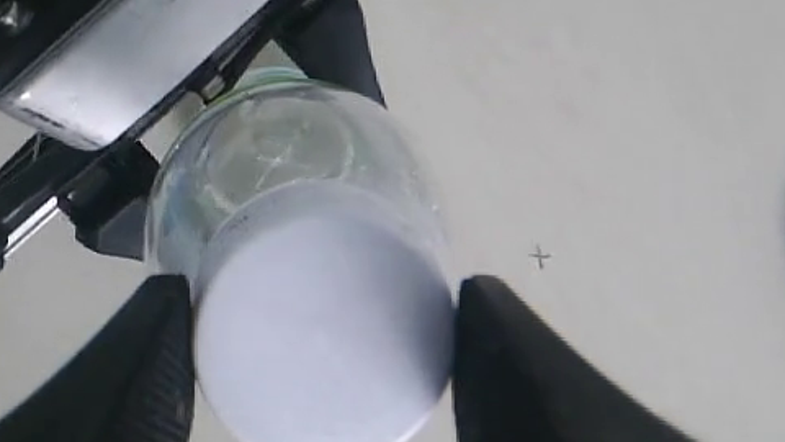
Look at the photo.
Input: The distance from the gripper fingertips to the white cap at column 321, row 339 is what? (Unit: centimetres) No need to be exact. Leave out the unit.
Output: 2
